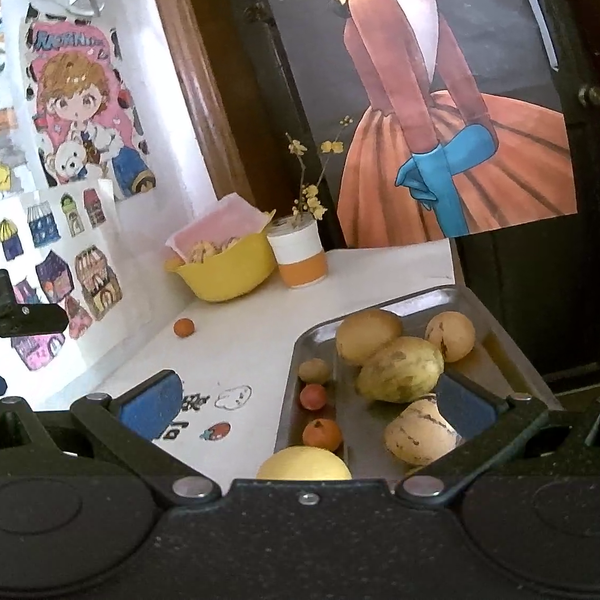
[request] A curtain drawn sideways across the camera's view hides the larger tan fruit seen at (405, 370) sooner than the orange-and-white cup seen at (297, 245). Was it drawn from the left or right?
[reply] right
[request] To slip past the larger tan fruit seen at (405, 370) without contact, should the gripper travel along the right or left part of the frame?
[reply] left
